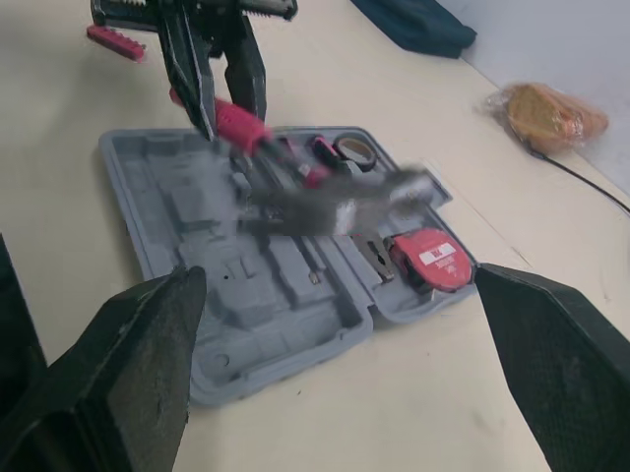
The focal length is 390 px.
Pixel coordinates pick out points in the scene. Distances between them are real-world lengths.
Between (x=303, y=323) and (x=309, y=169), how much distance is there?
98 millimetres

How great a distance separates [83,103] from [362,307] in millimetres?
259

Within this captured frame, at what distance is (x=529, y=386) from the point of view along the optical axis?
3.04 inches

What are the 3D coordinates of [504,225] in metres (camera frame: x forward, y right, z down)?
(0.406, 0.201, -0.015)

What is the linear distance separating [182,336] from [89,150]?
0.240 meters

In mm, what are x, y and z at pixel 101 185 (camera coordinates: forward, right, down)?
(253, -139, -36)

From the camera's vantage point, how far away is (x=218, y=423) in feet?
0.621

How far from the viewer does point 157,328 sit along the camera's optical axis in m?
0.068

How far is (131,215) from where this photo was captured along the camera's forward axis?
229 mm

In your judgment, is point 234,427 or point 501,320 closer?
point 501,320

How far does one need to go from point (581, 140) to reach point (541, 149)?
0.173 feet

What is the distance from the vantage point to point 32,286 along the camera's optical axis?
0.201 metres

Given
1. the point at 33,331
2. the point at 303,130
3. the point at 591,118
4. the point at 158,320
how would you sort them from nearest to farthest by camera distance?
the point at 158,320 → the point at 33,331 → the point at 303,130 → the point at 591,118

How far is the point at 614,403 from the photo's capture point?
57mm

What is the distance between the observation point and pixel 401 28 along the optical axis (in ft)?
2.122

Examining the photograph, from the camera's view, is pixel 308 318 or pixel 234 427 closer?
pixel 234 427

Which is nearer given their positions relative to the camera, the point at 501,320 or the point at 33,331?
the point at 501,320

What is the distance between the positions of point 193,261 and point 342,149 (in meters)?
0.192

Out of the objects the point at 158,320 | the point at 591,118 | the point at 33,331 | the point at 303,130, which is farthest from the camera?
the point at 591,118

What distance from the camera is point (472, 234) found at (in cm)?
37.3

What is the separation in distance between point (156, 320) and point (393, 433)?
192 mm

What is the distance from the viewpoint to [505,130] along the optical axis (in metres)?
0.585

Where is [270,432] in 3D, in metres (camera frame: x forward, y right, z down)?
(0.195, -0.022, 0.097)
